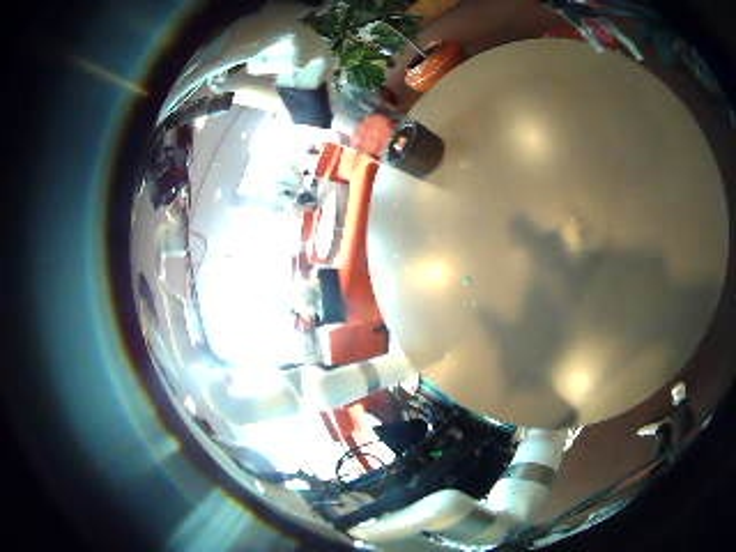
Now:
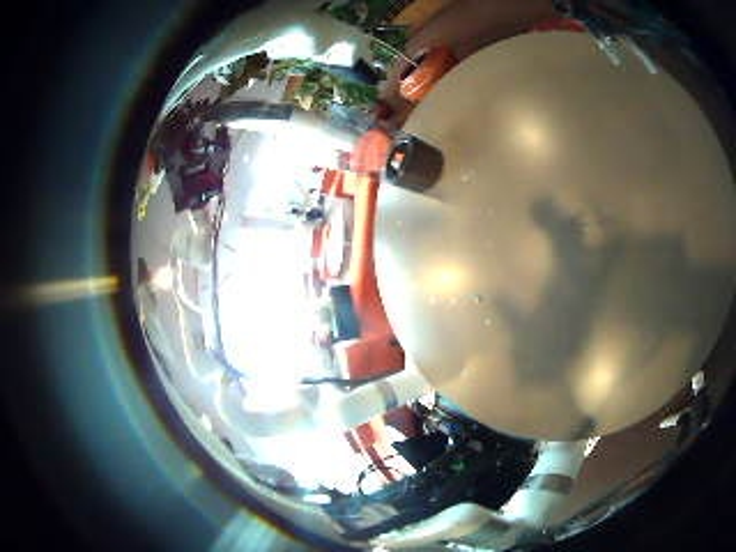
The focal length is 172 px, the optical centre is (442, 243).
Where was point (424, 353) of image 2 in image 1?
[410, 336]
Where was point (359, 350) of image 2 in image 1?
[343, 334]
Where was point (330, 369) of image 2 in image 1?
[312, 352]
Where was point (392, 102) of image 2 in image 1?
[397, 89]
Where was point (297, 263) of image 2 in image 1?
[285, 245]
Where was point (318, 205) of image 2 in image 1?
[311, 189]
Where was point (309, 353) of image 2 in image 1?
[292, 336]
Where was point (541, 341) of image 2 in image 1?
[526, 329]
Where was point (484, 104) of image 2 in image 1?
[490, 99]
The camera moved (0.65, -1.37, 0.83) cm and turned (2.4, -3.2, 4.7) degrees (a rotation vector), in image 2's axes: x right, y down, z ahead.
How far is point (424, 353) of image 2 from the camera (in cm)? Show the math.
Match in image 1: (410, 336)
Lens distortion: too large to triangulate
Depth by eye ~ 36.2 cm
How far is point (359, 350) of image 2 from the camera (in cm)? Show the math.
Match in image 1: (343, 334)
Lens distortion: too large to triangulate
Depth by eye ~ 126.6 cm
